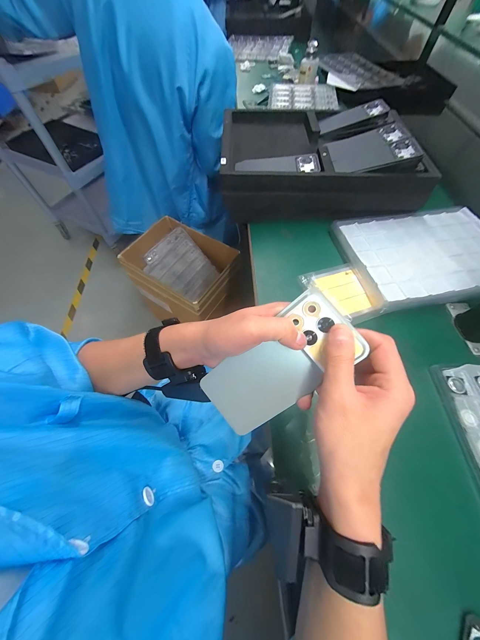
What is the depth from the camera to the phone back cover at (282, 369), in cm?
22.1
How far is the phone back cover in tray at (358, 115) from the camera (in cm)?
54.9
